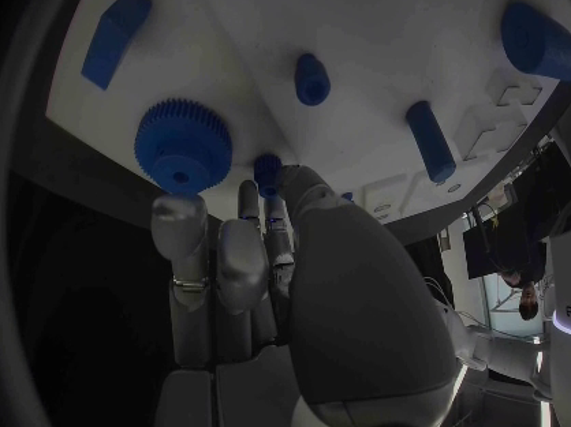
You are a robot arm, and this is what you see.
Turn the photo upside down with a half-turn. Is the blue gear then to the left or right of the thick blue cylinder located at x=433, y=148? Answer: right
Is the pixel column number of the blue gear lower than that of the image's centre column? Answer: yes
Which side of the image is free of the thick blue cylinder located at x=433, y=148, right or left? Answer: left
